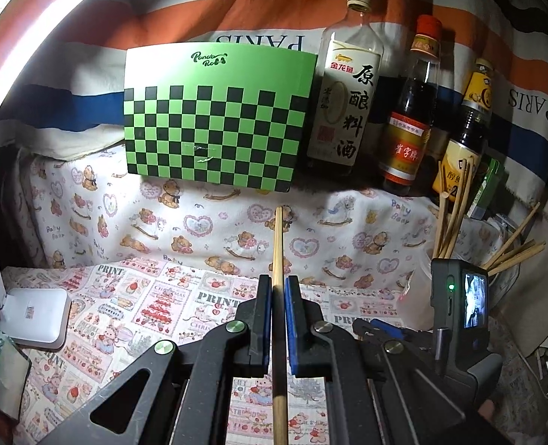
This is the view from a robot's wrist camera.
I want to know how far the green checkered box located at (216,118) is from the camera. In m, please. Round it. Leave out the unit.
0.18

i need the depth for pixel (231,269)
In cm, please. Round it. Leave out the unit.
31

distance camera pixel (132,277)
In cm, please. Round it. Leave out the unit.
27

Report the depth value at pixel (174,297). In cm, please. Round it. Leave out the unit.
26

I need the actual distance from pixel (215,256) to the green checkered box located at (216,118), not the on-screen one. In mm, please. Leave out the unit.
181

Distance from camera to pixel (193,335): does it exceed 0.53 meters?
No.

